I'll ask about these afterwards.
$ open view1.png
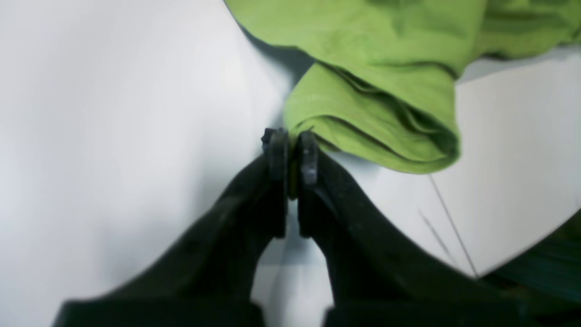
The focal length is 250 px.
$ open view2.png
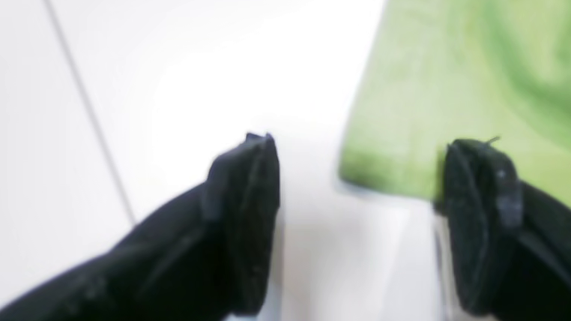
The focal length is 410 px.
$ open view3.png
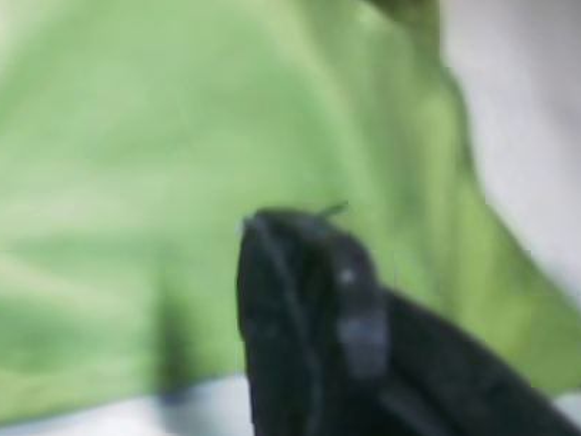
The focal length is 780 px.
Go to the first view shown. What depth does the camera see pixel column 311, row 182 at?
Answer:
Estimated at 3.4 in.
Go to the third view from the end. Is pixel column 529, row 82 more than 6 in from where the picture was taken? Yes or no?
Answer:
Yes
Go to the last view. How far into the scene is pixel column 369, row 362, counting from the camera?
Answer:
Approximately 3.0 in.
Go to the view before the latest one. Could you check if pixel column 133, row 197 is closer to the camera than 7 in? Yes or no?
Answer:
Yes
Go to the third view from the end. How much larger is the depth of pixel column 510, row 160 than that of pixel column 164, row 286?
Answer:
Something like 6.9 in.
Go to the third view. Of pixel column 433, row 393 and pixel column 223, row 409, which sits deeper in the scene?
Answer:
Pixel column 223, row 409 lies farther out.
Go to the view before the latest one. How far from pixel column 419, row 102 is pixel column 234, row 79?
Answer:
I'd say 2.5 in.
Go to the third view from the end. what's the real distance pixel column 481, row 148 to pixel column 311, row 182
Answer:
My estimate is 8.6 in.
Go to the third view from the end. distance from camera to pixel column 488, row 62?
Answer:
The camera is 9.0 in from pixel column 488, row 62.
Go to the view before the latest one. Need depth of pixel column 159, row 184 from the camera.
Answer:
Its depth is about 5.4 in.
